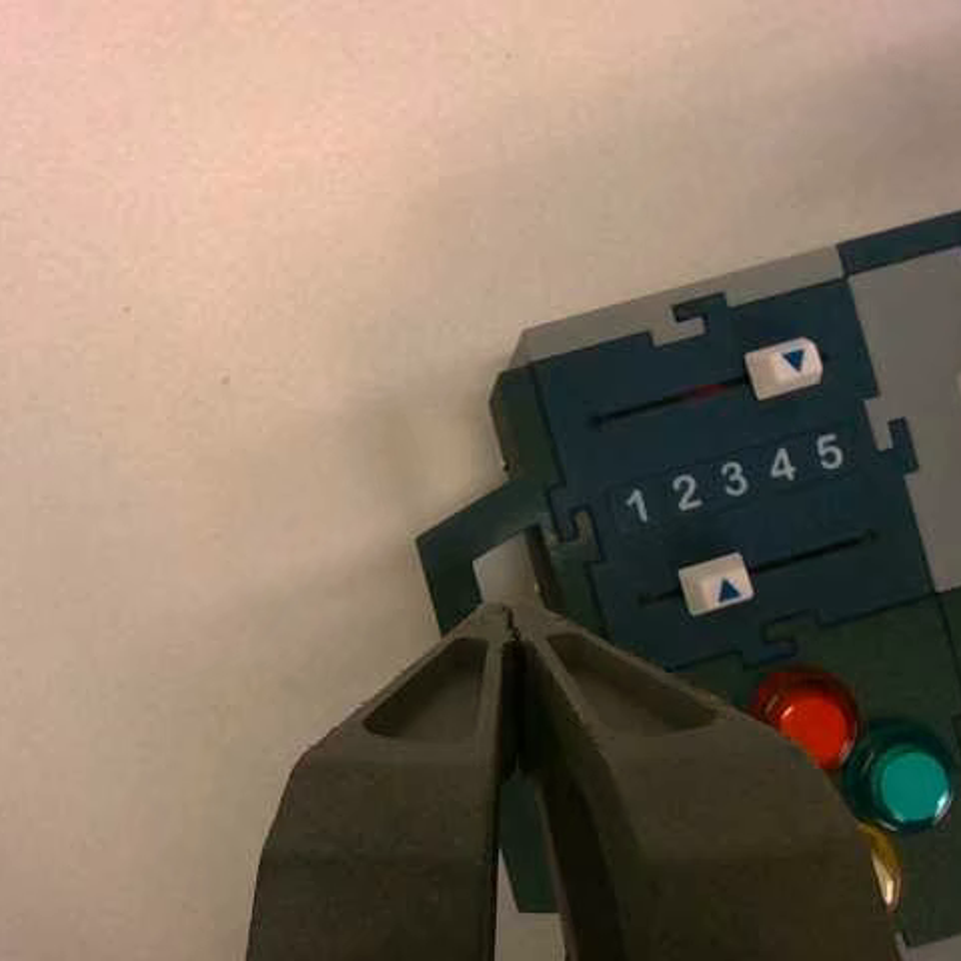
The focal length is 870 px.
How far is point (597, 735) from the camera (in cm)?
8.8
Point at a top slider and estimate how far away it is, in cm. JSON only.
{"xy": [785, 365], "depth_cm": 24.3}
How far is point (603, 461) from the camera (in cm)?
25.8
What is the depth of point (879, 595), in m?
0.257
